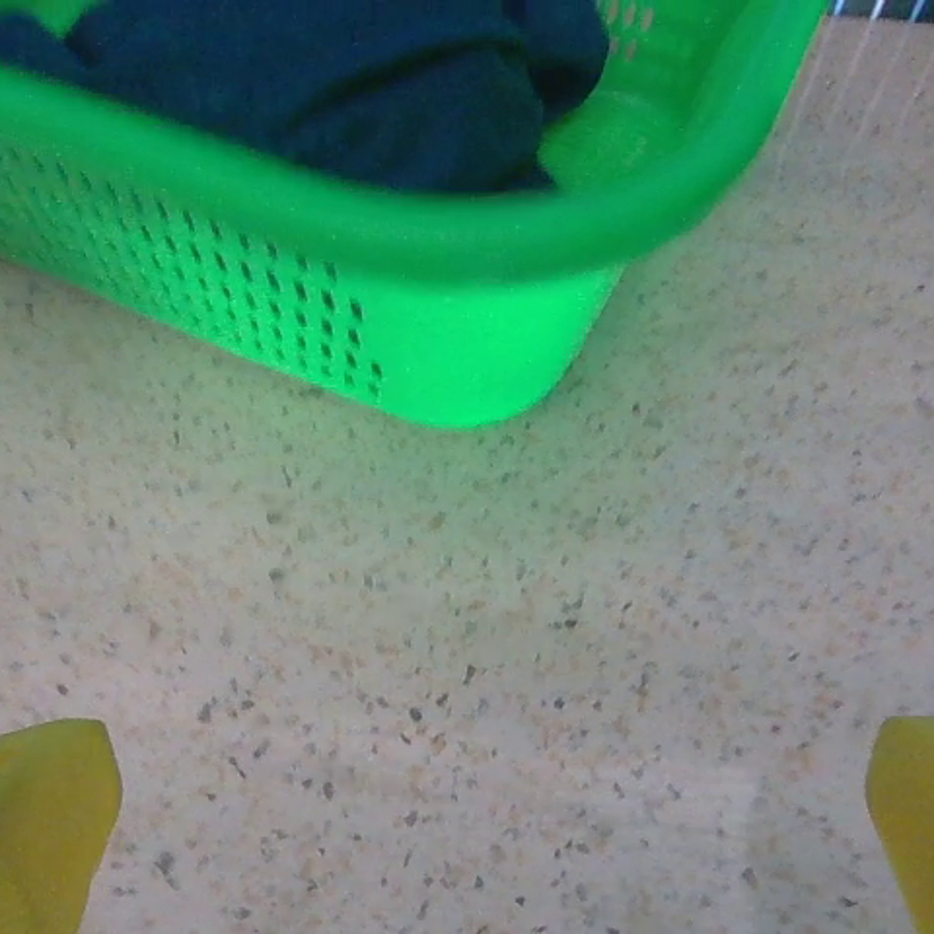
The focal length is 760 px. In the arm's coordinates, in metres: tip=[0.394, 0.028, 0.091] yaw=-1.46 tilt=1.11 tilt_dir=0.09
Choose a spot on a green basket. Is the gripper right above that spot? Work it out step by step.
Green basket: at (440, 331)
Spot straight below the gripper: (476, 873)
Gap right in the picture ≈ -0.008 m
Gap up in the picture ≈ 0.096 m
Picture right, in the arm's axes = (cos(yaw), sin(yaw)) = (cos(-1.46), sin(-1.46)) = (0.111, -0.994)
Picture up, in the arm's axes = (-sin(yaw), cos(yaw)) = (0.994, 0.111)
Move = gap right × picture right + gap up × picture up = -0.008 × (0.111, -0.994) + 0.096 × (0.994, 0.111) = (0.095, 0.019) m
Goal = tip + move = (0.394, 0.028) + (0.095, 0.019) = (0.489, 0.047) m
Length of the move = √(0.095² + 0.019²) = 0.097 m
Lined up (within 0.02 m)? 0.097 ≥ 0.02, so no
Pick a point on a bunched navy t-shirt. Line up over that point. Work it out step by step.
Bunched navy t-shirt: at (343, 67)
Spot straight below the gripper: (476, 873)
Gap right in the picture ≈ -0.038 m
Gap up in the picture ≈ 0.186 m
Picture right, in the arm's axes = (cos(yaw), sin(yaw)) = (cos(-1.46), sin(-1.46)) = (0.111, -0.994)
Picture up, in the arm's axes = (-sin(yaw), cos(yaw)) = (0.994, 0.111)
Move = gap right × picture right + gap up × picture up = -0.038 × (0.111, -0.994) + 0.186 × (0.994, 0.111) = (0.181, 0.058) m
Goal = tip + move = (0.394, 0.028) + (0.181, 0.058) = (0.575, 0.086) m
Length of the move = √(0.181² + 0.058²) = 0.190 m
Lined up before the move (within 0.02 m)? 0.190 ≥ 0.02, so no
